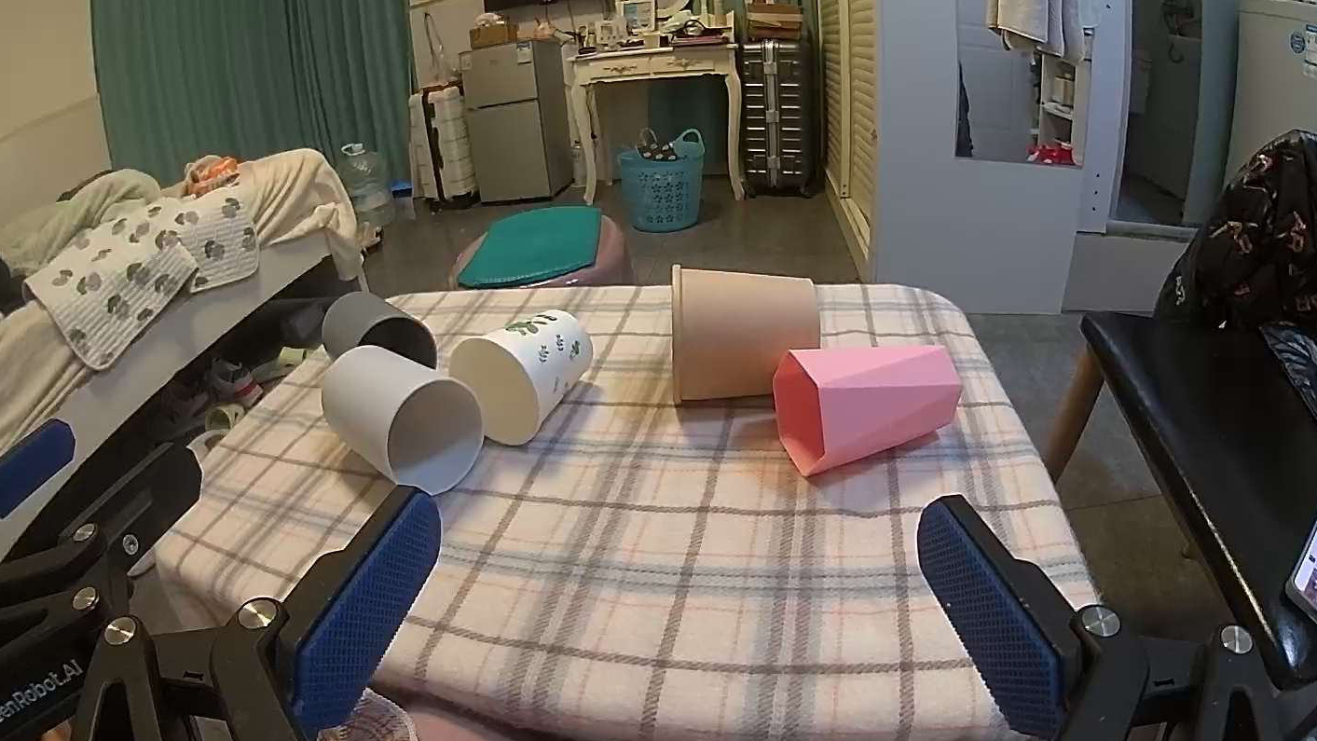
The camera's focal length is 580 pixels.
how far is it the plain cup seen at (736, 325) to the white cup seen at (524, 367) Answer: 123 mm.
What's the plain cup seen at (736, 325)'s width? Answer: 86 mm.
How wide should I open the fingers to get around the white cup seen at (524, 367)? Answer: 56 mm.
